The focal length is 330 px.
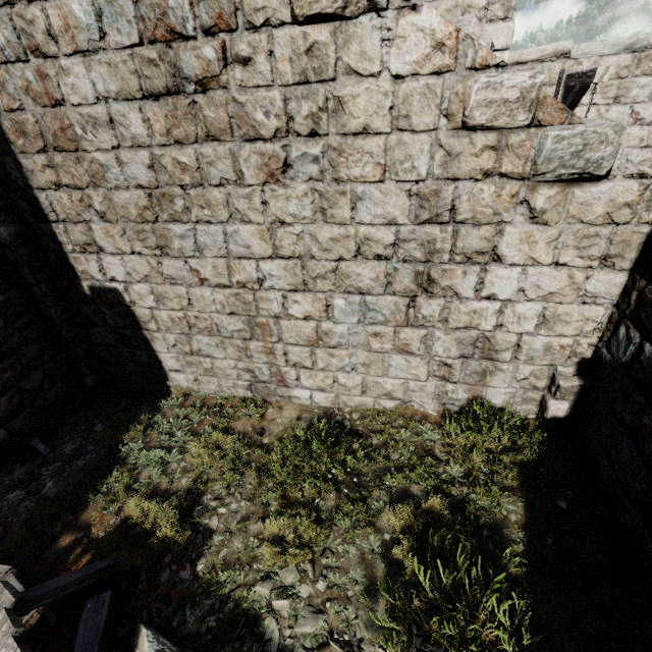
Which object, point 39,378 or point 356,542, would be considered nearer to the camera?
point 356,542

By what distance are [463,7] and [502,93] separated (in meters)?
4.93

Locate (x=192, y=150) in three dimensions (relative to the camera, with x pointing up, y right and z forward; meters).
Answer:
(2.15, -1.64, 3.98)

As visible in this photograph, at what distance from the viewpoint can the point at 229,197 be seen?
4176 mm

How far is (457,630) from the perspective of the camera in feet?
9.72

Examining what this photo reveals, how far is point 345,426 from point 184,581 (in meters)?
2.82

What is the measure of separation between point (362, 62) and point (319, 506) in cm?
504

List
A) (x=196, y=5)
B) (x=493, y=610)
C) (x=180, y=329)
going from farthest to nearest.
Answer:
(x=180, y=329) → (x=196, y=5) → (x=493, y=610)

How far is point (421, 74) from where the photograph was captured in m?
3.15

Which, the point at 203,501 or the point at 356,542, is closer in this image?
the point at 356,542

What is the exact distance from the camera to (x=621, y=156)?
3.16 m

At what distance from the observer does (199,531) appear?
4.16 meters

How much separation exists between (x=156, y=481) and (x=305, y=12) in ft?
19.7

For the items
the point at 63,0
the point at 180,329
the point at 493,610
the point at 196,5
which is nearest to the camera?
the point at 493,610

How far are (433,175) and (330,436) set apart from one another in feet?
12.9

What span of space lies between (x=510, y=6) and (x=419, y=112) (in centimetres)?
500

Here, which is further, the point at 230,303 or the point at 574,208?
the point at 230,303

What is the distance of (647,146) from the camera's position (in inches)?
273

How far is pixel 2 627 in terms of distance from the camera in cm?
271

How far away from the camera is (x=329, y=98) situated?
340cm

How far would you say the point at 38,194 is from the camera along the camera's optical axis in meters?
4.84

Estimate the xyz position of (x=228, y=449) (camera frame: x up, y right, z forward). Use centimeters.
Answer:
(-194, -153, 512)

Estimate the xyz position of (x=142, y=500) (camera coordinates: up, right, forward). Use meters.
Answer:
(-2.39, -2.51, 4.45)
